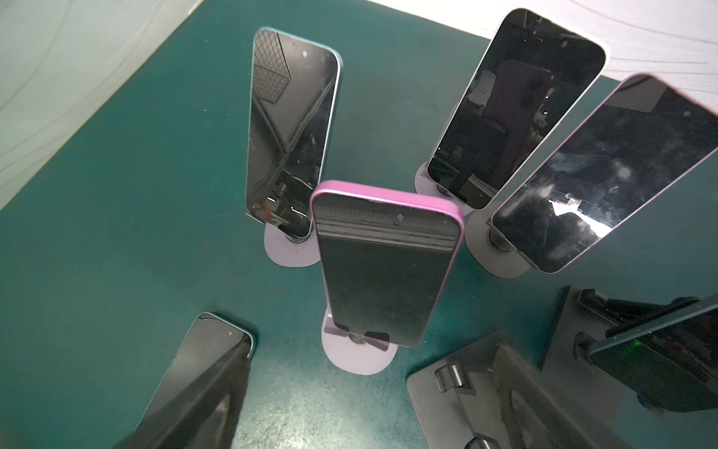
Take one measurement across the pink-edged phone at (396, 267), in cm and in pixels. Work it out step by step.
Physical size: about 6.8 cm
Endpoints: (320, 254), (447, 276)
Apparent size = sqrt((447 - 320)^2 + (276 - 254)^2) = 129 px
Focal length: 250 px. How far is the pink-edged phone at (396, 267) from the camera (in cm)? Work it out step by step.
Distance = focal length * physical size / apparent size = 250 * 6.8 / 129 = 13.2 cm
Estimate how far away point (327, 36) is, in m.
0.419
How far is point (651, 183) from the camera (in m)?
0.183
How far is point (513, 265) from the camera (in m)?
0.286
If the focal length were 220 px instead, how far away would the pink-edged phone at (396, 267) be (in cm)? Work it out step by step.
Distance = focal length * physical size / apparent size = 220 * 6.8 / 129 = 11.6 cm
